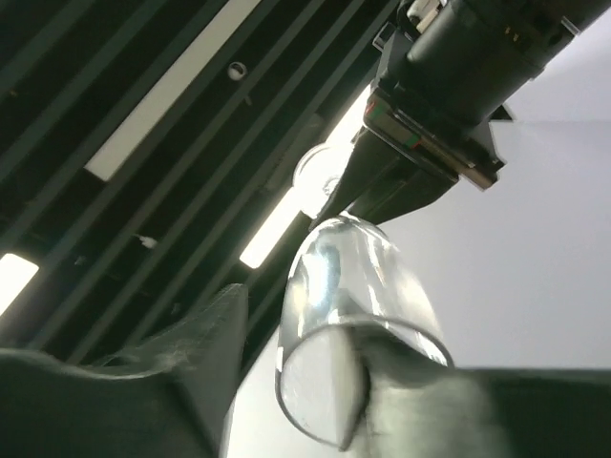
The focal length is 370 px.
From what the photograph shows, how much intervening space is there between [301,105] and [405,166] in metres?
1.780

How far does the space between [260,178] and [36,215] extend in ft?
2.896

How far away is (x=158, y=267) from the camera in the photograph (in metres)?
1.620

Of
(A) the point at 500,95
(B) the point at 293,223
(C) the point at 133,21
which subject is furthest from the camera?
(B) the point at 293,223

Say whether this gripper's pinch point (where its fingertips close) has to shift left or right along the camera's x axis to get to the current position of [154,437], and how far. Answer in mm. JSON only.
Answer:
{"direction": "left", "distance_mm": 17}

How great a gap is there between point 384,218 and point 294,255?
1.732 metres

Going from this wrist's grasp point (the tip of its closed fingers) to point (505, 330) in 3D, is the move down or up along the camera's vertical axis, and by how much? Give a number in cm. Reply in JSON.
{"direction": "down", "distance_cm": 13.4}

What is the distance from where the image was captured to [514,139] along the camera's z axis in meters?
0.795

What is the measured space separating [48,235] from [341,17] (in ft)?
5.459

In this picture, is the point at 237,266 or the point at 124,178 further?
the point at 237,266

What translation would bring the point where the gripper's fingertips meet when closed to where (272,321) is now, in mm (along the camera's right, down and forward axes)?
(-187, 434, 1772)

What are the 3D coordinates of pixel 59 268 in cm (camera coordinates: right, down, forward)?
(-96.1, 13.9, 140.9)

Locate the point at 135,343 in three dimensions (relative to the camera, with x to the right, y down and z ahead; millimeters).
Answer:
(-742, 473, 1561)

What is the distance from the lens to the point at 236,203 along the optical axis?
170.9 cm

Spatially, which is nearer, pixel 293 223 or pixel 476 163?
pixel 476 163

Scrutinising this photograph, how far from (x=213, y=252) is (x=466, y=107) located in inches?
64.49

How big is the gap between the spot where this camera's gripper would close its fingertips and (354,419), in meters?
0.077

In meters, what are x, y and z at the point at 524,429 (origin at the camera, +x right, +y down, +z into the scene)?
(0.017, 0.016, 0.030)

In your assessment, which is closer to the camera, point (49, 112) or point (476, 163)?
point (476, 163)

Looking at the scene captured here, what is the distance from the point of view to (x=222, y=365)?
4.00 inches

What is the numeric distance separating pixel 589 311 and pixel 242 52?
1608 millimetres

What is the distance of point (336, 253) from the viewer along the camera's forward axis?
16.3 centimetres

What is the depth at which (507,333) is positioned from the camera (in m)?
0.591

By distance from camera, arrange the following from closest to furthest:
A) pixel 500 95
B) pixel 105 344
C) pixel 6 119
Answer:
1. pixel 500 95
2. pixel 6 119
3. pixel 105 344

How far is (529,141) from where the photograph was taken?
30.14 inches

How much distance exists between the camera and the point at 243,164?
1744 mm

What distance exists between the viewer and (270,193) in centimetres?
182.9
